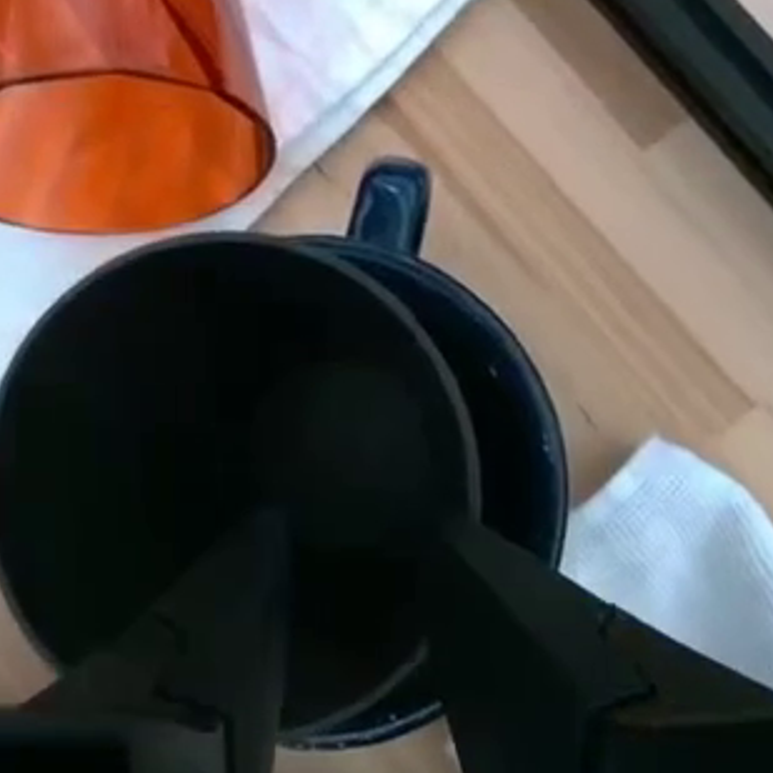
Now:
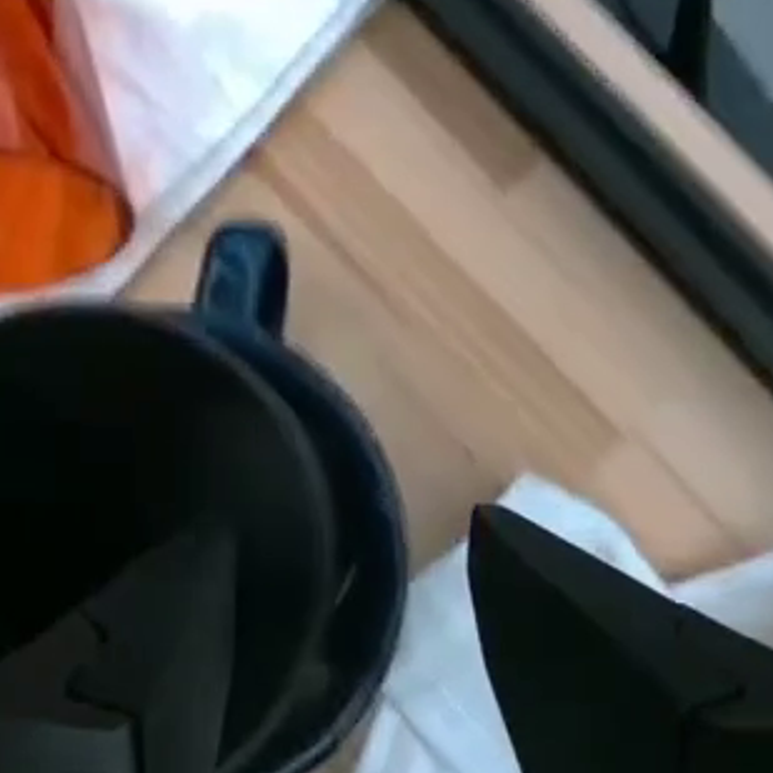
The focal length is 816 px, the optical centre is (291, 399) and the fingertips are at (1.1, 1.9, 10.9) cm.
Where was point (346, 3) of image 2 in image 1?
out of view
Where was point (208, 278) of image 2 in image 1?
[361, 213]
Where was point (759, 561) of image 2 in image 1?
out of view
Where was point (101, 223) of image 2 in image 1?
[243, 160]
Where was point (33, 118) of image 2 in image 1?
[191, 43]
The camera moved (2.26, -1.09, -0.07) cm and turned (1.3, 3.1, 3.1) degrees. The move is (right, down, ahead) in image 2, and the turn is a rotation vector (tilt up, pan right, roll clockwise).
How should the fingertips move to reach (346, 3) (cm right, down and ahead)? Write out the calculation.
Same point in image 1: out of view, so can't triangulate
Depth by eye ~ 24.2 cm
Right of the camera = (x - centre x) * depth / focal length = (346 - 291) * 24.2 / 816 = 1.6 cm
Down from the camera = (y - centre y) * depth / focal length = (3 - 399) * 24.2 / 816 = -11.7 cm
Offset = (right, down, depth) - fingertips = (1.6, -11.7, 24.2) - (1.1, 1.9, 10.9) = (0.5, -13.6, 13.3) cm
Would closing now pinch that exact spot? no
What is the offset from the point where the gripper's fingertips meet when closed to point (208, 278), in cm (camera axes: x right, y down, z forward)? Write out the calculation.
Same point in image 1: (361, 213)
Lens distortion: small
Corrected for the turn = (361, 213) rotated by (-1.3, -3.1, -3.1) degrees = (307, 231)
Disparity in x = 307 - 208 = 99 px
Pixels from centre = 307 - 291 = 16 px
Depth = (focal length * move right - pixels from centre * move ahead) / disparity = (816 * 2.26 - 16 * (-0.07)) / 99 = (1844.16 - (-1.12)) / 99 = 1845.28 / 99 = 18.6 cm
Right of the camera = (x - centre x) * depth / focal length = (208 - 291) * 18.6 / 816 = -1.9 cm
Down from the camera = (y - centre y) * depth / focal length = (278 - 399) * 18.6 / 816 = -2.8 cm
Offset = (right, down, depth) - fingertips = (-1.9, -2.8, 18.6) - (1.1, 1.9, 10.9) = (-3.0, -4.7, 7.7) cm
Would closing now pinch that exact spot? no
